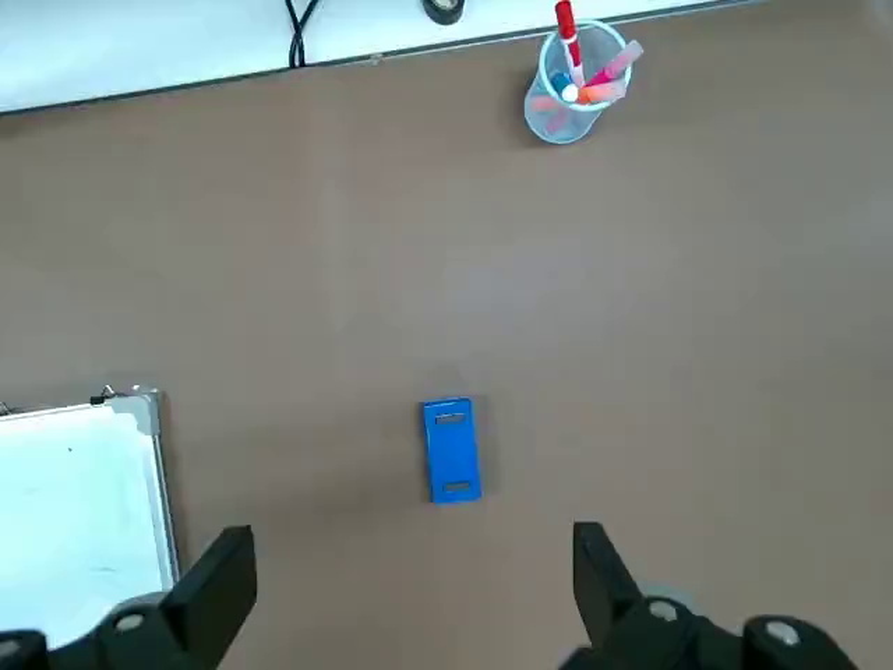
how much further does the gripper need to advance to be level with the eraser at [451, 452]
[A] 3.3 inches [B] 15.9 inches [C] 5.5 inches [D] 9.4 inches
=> B
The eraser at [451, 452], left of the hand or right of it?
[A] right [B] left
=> A
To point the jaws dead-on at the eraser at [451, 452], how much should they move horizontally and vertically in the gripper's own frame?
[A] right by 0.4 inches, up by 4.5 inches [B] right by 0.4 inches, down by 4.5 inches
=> B
